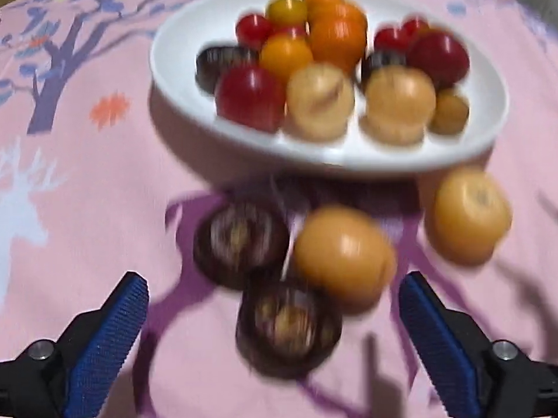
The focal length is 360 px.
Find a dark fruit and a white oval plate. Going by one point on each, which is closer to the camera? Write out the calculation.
Dark fruit: pixel (243, 241), depth ≈ 15.0 cm
White oval plate: pixel (207, 20), depth ≈ 27.3 cm
Depths: 15.0 < 27.3
Closer: dark fruit
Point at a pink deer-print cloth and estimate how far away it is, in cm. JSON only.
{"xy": [35, 173], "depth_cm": 19.7}
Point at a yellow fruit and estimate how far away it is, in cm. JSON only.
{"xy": [467, 220], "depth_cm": 14.8}
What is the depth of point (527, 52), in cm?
30.0
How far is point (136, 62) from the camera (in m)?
0.270
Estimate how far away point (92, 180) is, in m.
0.194
